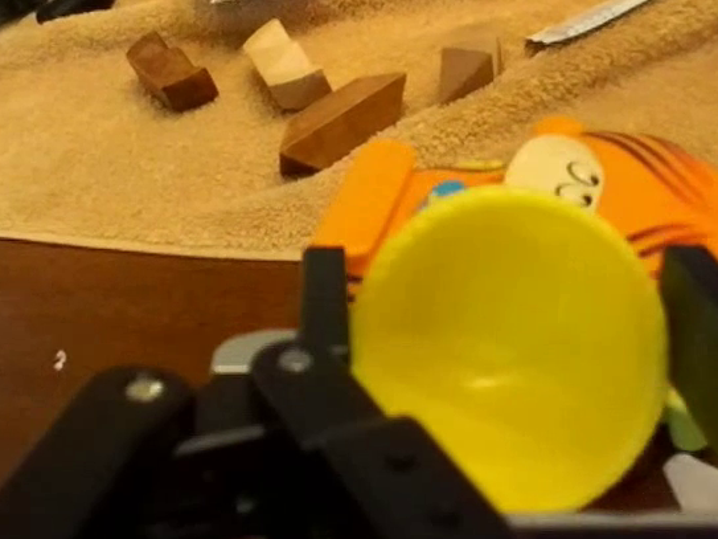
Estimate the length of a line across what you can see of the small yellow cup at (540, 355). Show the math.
Actual size ≈ 5.2 cm
Opposite edges: (399, 233), (644, 445)
Size in pixels = √((644 - 399)² + (445 - 233)²) = 324 px
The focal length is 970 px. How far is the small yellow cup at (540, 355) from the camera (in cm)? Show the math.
Depth = focal length · actual size / size in pixels = 970 · 5.2 / 324 = 15.6 cm
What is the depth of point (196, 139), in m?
0.470
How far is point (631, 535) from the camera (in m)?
0.095
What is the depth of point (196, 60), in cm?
53.9
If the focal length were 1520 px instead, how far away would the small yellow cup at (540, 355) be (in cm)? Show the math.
Depth = focal length · actual size / size in pixels = 1520 · 5.2 / 324 = 24.4 cm
